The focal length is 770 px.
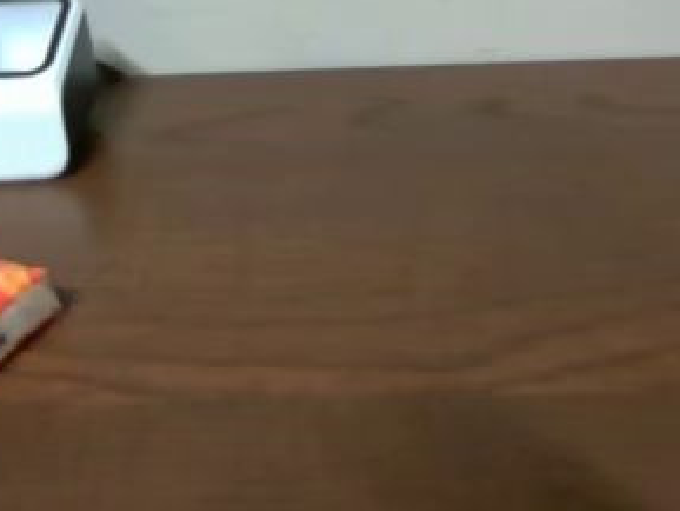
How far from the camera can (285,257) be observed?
404 mm

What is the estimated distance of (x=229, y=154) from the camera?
49.8 centimetres

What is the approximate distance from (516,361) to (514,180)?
152 mm

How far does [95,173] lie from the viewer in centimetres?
48.5

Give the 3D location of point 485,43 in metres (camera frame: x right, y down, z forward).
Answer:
(0.114, -0.167, 0.588)

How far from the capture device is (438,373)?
0.334 meters

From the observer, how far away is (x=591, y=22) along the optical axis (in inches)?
22.72

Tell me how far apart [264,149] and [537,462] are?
280 millimetres

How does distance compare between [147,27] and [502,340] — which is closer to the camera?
[502,340]

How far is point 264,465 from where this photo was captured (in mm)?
299

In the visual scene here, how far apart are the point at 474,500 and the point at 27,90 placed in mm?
343

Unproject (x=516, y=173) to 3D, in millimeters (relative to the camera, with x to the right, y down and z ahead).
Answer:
(107, -51, 464)

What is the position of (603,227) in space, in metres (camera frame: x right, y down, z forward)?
(0.142, -0.016, 0.414)

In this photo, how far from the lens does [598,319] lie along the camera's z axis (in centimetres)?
35.6

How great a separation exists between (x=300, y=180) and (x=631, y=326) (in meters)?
0.209

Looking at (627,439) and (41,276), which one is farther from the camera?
(41,276)

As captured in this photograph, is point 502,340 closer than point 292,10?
Yes

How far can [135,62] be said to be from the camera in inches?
23.65

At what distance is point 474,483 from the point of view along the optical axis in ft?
0.948

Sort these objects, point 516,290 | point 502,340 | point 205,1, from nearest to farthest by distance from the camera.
point 502,340, point 516,290, point 205,1

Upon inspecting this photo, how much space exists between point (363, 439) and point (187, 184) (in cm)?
22.5

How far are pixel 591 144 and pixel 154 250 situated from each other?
0.280 metres

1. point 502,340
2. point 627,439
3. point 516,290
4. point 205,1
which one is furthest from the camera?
point 205,1
